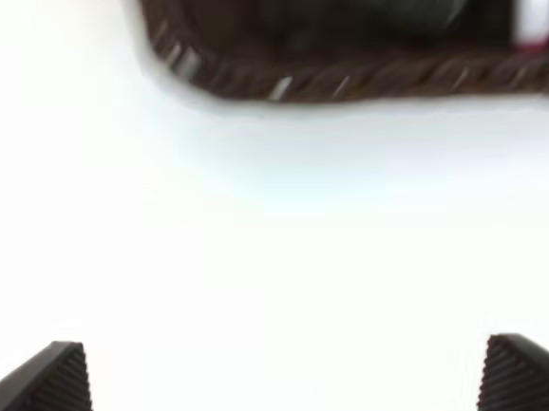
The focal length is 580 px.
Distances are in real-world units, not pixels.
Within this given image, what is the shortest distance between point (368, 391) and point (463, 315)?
0.224ft

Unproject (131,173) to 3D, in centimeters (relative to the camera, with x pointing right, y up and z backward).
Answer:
(-7.5, 1.7, -30.1)

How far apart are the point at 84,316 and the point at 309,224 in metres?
0.135

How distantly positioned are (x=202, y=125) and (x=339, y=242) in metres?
0.095

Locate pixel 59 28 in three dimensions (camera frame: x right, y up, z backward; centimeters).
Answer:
(-10.5, 8.6, -28.3)

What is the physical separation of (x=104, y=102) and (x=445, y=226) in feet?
0.615

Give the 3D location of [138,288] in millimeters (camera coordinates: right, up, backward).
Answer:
(-75, -45, -315)

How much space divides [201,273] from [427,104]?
0.483 feet

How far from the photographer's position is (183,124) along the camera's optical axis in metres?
0.294

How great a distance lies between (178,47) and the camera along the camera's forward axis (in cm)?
21.9

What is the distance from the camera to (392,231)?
0.308 meters

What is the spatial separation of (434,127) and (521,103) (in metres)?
0.044

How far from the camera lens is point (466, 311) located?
0.317 metres

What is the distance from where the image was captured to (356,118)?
29.6 centimetres

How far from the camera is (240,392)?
33.0cm

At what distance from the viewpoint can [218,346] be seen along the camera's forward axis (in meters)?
0.323

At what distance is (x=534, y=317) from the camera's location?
1.046 feet

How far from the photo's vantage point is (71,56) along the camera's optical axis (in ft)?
0.939
